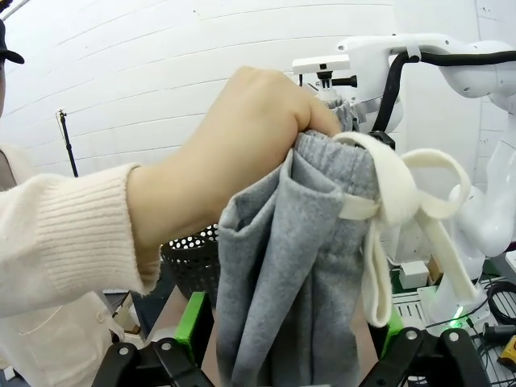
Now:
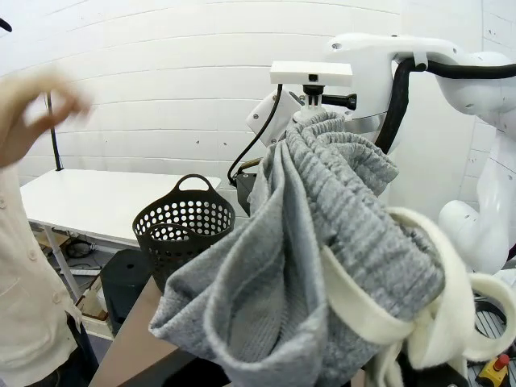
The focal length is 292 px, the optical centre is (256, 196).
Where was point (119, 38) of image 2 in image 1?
[125, 62]
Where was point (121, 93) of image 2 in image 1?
[134, 115]
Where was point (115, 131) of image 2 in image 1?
[132, 151]
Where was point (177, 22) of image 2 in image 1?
[179, 41]
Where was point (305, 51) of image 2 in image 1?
[305, 54]
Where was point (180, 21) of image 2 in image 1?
[181, 40]
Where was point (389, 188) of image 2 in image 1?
hidden
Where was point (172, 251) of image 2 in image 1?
[192, 259]
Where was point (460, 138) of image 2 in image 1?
[469, 120]
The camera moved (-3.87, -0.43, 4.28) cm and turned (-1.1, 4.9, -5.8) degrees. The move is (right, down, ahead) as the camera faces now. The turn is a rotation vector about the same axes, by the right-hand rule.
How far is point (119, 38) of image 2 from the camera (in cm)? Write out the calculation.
Same point in image 1: (125, 62)
Lens distortion: too large to triangulate
Estimated depth ≈ 150.4 cm
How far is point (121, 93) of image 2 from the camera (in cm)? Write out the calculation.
Same point in image 1: (134, 115)
Lens distortion: too large to triangulate
Estimated depth ≈ 164.0 cm
